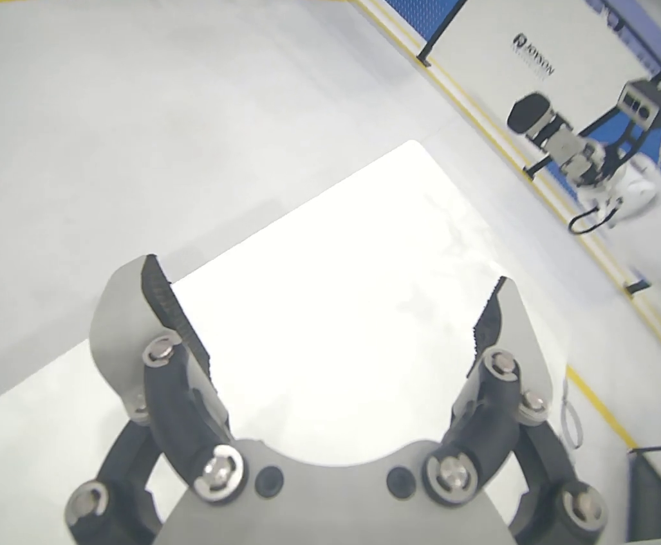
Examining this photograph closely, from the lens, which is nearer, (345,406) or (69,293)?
(345,406)

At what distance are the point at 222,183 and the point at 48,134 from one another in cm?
54.0

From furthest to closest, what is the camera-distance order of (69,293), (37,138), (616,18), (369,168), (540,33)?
1. (540,33)
2. (616,18)
3. (37,138)
4. (69,293)
5. (369,168)

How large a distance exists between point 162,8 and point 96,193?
115.4 centimetres

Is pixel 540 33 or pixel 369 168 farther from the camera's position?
pixel 540 33

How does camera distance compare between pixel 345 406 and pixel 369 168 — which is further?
pixel 369 168

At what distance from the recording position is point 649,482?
150.0cm

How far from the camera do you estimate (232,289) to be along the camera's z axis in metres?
0.343

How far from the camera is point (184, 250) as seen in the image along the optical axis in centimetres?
97.9

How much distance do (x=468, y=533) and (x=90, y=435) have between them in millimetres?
292

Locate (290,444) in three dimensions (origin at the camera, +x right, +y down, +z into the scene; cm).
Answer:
(-4.0, 17.1, 30.7)

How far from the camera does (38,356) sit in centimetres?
70.1

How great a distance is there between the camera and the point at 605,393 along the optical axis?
1.775 metres

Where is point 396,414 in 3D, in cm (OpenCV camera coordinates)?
(8.2, 17.7, 38.4)

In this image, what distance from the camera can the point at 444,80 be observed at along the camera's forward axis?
269.8cm

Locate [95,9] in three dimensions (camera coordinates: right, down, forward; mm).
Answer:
(-1005, -1117, 1205)

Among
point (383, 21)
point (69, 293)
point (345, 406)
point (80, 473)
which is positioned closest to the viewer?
point (80, 473)

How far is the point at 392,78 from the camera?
2256mm

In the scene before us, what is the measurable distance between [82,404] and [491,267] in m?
0.675

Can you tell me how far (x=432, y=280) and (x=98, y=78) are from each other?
4.521 feet

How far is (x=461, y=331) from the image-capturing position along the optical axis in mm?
510

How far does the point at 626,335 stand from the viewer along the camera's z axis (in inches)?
89.10

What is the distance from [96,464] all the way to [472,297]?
1.847ft
